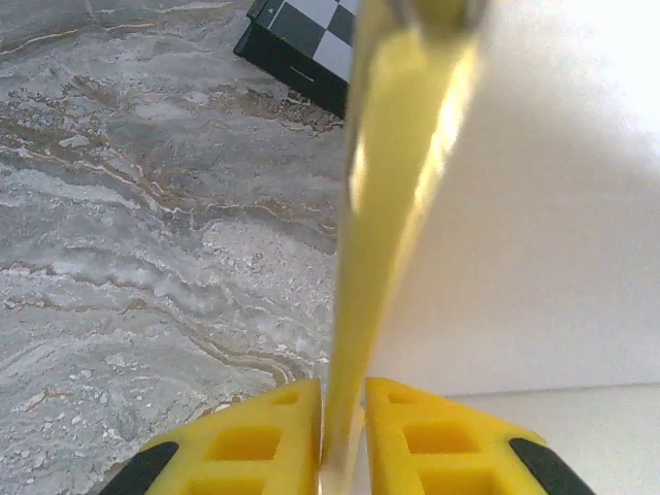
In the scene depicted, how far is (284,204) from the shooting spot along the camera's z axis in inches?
12.59

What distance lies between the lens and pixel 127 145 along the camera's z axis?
0.906 ft

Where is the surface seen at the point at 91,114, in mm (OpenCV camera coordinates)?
(-165, -90, 271)

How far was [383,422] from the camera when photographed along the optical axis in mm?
69

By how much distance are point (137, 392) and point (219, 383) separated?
0.047 metres

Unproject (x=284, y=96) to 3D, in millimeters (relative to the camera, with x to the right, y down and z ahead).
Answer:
(-45, -133, 353)

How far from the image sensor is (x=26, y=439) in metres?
0.206

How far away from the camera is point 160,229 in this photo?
27.0 centimetres

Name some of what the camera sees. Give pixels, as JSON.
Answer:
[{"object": "yellow wall", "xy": [397, 206]}]

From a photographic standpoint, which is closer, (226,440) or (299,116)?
(226,440)

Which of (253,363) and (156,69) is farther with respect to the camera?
(156,69)

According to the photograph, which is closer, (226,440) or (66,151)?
(226,440)

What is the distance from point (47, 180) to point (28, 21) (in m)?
0.118

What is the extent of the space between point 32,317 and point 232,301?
0.112 meters

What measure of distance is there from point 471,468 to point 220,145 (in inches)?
11.63

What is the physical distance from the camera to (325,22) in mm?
347

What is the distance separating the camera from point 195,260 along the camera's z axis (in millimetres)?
274

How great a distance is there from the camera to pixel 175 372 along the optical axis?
248 millimetres
